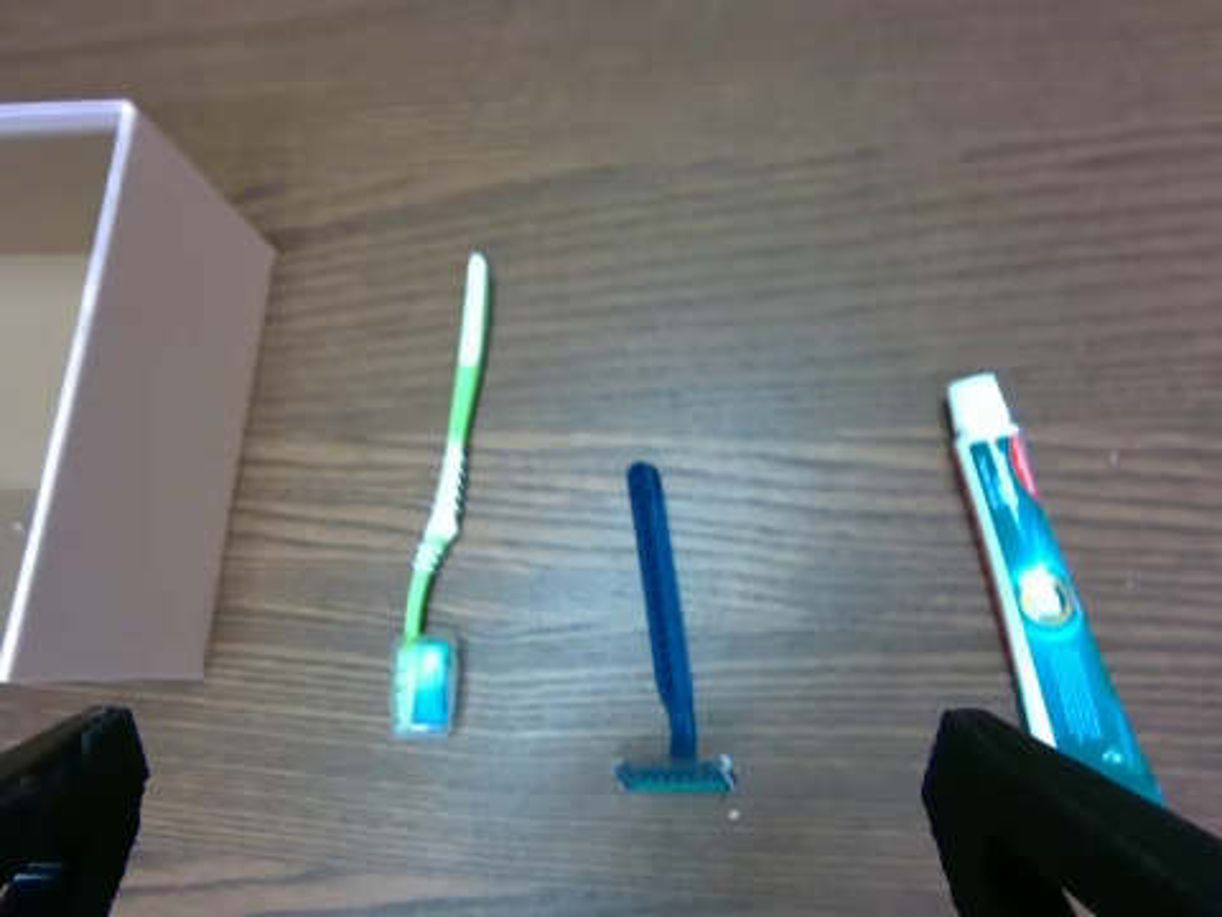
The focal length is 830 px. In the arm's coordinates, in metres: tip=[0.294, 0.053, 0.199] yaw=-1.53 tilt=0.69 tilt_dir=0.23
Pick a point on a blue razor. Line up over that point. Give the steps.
Blue razor: pixel (663, 635)
Spot straight below the gripper: (612, 698)
Offset right in the image ≈ 0.019 m
Offset up in the image ≈ 0.021 m
Image right, in the arm's axes = (cos(yaw), sin(yaw)) = (cos(-1.53), sin(-1.53)) = (0.041, -0.999)
Image up, in the arm's axes = (-sin(yaw), cos(yaw)) = (0.999, 0.041)
Move = offset right · image right + offset up · image up = 0.019 · (0.041, -0.999) + 0.021 · (0.999, 0.041) = (0.022, -0.018) m
New position = tip + move = (0.294, 0.053) + (0.022, -0.018) = (0.316, 0.035) m
Distance to move = √(0.022² + (-0.018)²) = 0.028 m
Lined up already (within 0.02 m)? 0.028 ≥ 0.02, so no
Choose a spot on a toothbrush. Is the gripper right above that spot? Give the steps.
Toothbrush: pixel (449, 497)
Spot straight below the gripper: (612, 698)
Offset right in the image ≈ -0.060 m
Offset up in the image ≈ 0.073 m
Image right, in the arm's axes = (cos(yaw), sin(yaw)) = (cos(-1.53), sin(-1.53)) = (0.041, -0.999)
Image up, in the arm's axes = (-sin(yaw), cos(yaw)) = (0.999, 0.041)
Move = offset right · image right + offset up · image up = -0.060 · (0.041, -0.999) + 0.073 · (0.999, 0.041) = (0.070, 0.063) m
New position = tip + move = (0.294, 0.053) + (0.070, 0.063) = (0.364, 0.116) m
Distance to move = √(0.070² + 0.063²) = 0.094 m
Lined up (within 0.02 m)? 0.094 ≥ 0.02, so no
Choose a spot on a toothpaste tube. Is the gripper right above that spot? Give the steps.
Toothpaste tube: pixel (1042, 599)
Spot straight below the gripper: (612, 698)
Offset right in the image ≈ 0.139 m
Offset up in the image ≈ 0.032 m
Image right, in the arm's axes = (cos(yaw), sin(yaw)) = (cos(-1.53), sin(-1.53)) = (0.041, -0.999)
Image up, in the arm's axes = (-sin(yaw), cos(yaw)) = (0.999, 0.041)
Move = offset right · image right + offset up · image up = 0.139 · (0.041, -0.999) + 0.032 · (0.999, 0.041) = (0.038, -0.138) m
New position = tip + move = (0.294, 0.053) + (0.038, -0.138) = (0.332, -0.085) m
Distance to move = √(0.038² + (-0.138)²) = 0.143 m
Lined up (within 0.02 m)? 0.143 ≥ 0.02, so no
